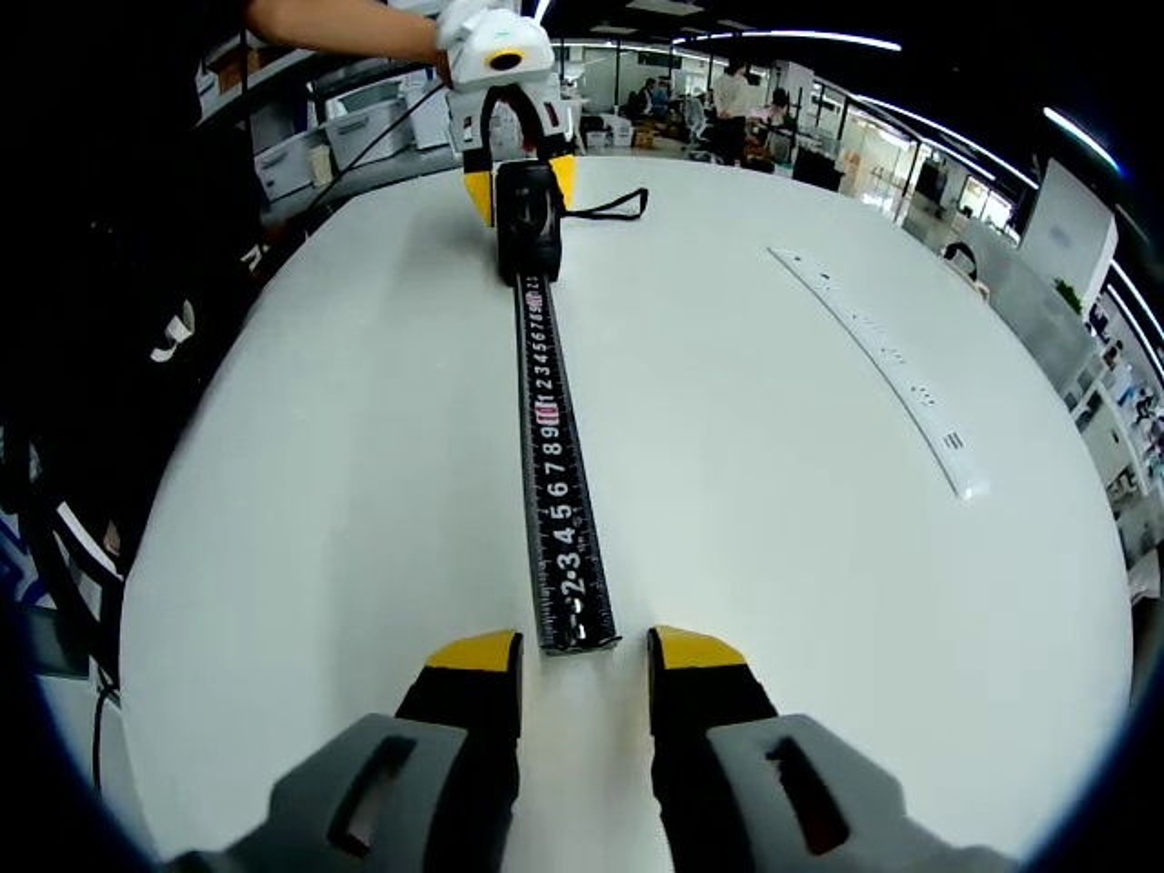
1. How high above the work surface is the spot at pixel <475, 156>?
87 mm
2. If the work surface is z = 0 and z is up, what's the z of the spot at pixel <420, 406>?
0 mm
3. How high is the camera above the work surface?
140 mm
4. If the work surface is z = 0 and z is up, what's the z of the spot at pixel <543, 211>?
54 mm
